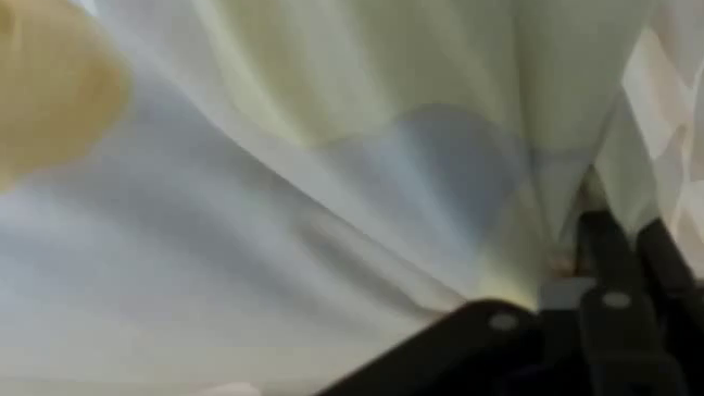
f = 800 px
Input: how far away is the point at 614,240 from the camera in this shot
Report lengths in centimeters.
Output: Depth: 14.6 cm.
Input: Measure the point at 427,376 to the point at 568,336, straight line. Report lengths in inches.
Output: Close to 1.1 in.
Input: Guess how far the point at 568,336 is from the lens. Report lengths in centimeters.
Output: 12.2 cm, roughly.
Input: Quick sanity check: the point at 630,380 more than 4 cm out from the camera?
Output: yes
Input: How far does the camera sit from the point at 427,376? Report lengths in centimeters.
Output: Depth: 10.6 cm.
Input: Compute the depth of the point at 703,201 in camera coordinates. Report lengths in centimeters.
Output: It's about 49.9 cm away.
